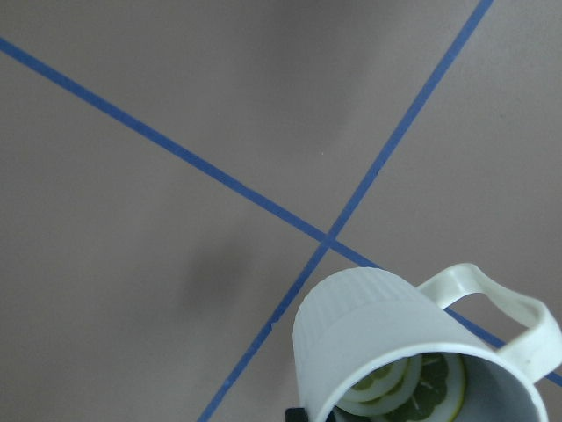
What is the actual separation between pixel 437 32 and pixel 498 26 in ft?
0.181

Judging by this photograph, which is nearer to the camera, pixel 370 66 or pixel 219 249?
pixel 370 66

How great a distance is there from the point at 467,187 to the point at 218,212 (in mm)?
239

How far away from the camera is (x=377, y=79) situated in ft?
1.196

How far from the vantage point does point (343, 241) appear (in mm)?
397

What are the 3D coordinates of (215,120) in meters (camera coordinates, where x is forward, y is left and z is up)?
(0.364, 0.059, 0.082)

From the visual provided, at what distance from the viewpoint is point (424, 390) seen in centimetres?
17.7

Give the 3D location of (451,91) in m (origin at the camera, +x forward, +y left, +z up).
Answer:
(0.371, -0.155, 0.110)

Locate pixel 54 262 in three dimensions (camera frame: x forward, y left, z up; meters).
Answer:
(0.384, 0.213, -0.046)

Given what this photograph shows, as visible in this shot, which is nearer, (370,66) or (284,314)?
(370,66)

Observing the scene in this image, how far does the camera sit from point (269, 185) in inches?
14.98

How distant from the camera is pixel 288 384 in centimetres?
43.0

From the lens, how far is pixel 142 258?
38.9 cm

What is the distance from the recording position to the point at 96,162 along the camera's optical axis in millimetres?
366

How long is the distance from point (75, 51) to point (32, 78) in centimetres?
4.4

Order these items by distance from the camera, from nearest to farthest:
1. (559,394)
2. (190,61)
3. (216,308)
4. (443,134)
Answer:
(190,61), (443,134), (216,308), (559,394)

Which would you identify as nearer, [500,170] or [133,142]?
[133,142]

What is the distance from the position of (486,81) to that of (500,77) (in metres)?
0.013

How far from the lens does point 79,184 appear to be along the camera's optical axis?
1.212ft

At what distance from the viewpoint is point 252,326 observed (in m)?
0.412

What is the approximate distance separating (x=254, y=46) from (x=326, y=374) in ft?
0.962

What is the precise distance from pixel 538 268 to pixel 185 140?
373 mm

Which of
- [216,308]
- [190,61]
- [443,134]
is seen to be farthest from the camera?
[216,308]
